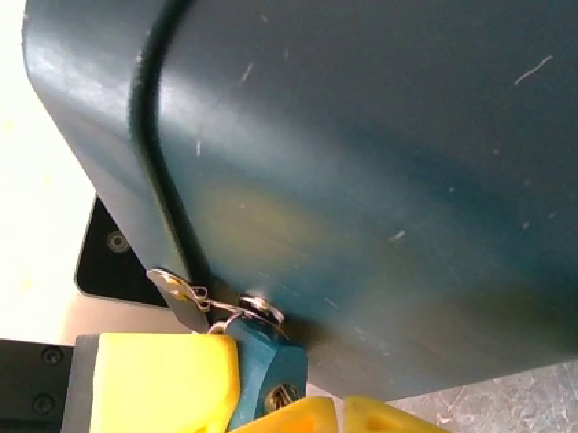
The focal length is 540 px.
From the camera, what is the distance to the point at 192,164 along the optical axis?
66mm

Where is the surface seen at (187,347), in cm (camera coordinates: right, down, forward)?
(-2.2, 2.9, 12.3)

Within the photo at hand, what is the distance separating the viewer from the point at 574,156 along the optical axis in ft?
0.169

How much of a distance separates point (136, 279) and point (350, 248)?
0.477 feet

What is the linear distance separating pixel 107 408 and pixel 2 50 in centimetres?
81.0

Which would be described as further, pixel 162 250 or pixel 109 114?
pixel 162 250

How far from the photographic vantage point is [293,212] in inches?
2.47

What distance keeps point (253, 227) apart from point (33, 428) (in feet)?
0.419

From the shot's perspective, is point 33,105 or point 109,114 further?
point 33,105

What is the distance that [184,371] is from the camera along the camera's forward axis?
12.0 cm

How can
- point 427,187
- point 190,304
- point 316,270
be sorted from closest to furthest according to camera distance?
point 427,187 → point 316,270 → point 190,304

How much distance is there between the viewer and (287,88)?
0.056 m

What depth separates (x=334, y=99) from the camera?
54 mm

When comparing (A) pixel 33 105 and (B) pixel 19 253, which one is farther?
(A) pixel 33 105

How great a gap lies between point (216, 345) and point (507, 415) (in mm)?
126

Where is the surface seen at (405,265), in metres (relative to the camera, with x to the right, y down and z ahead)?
(0.013, 0.006, 0.060)

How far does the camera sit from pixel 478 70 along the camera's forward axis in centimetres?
5.4

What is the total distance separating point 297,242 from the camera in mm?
70

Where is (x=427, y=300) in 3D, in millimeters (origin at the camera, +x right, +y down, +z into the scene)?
(17, 10, 65)

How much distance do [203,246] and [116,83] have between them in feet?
0.134

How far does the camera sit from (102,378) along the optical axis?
0.409 feet

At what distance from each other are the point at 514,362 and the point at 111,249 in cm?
15.2

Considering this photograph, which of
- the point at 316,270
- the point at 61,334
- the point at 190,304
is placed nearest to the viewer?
the point at 316,270
